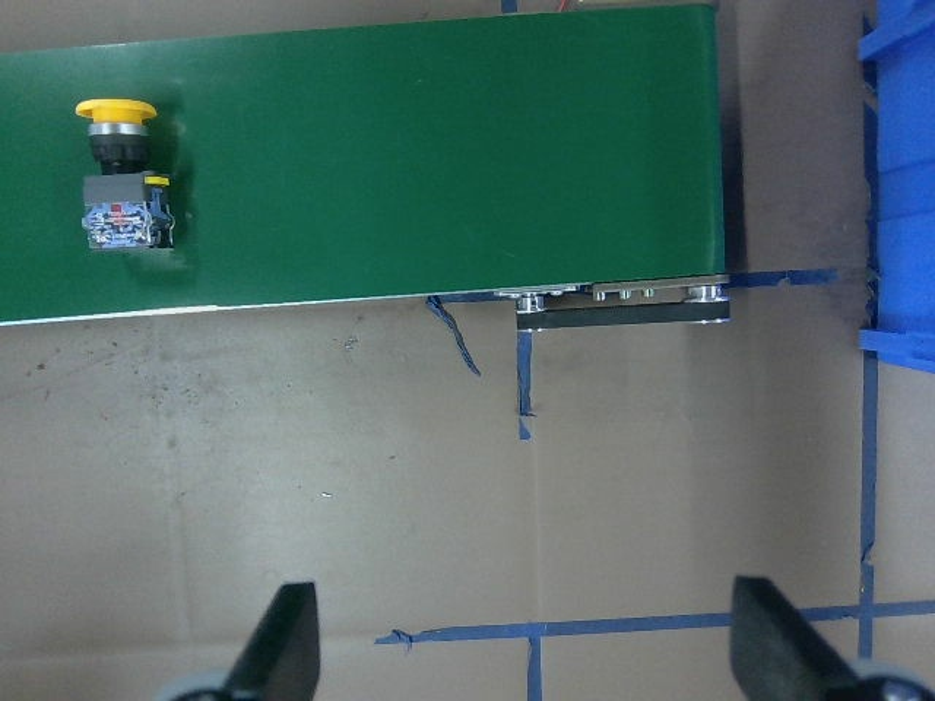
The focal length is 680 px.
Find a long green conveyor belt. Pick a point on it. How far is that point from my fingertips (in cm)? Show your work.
Where the fingertips would meet: pixel (520, 595), depth: about 16.0 cm
Long green conveyor belt: pixel (517, 149), depth: about 38.2 cm
Ahead = object depth - fingertip depth = 38.2 - 16.0 = 22.2 cm
Right of the fingertips: about 1.5 cm
Down from the fingertips: about -17.1 cm
Distance = sqrt(ahead^2 + right^2 + down^2) = sqrt(22.2^2 + 1.5^2 + (-17.1)^2) = 28.1 cm
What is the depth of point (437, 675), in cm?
48.6
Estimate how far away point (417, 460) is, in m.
0.470
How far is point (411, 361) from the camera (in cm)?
46.3
